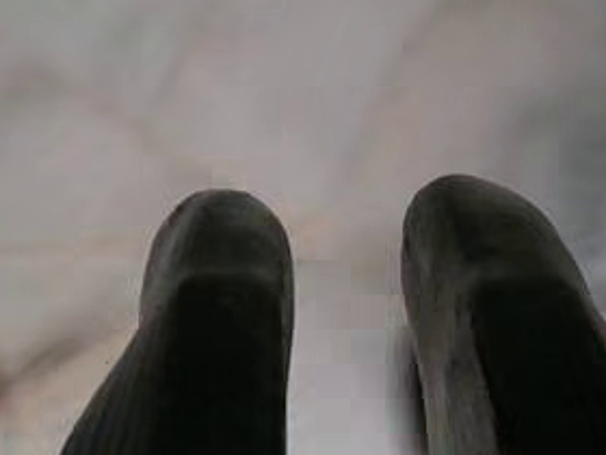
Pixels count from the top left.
- foreground pick, the spot at (288, 159) vs the spot at (414, 287): the spot at (414, 287)
- the spot at (531, 16) depth estimate: 64.7 centimetres
- depth of the spot at (29, 135): 66.4 centimetres
- the spot at (120, 18) camera range: 66.4 centimetres
- depth at the spot at (323, 178): 65.2 centimetres
- viewer distance to the spot at (61, 76): 66.6 centimetres
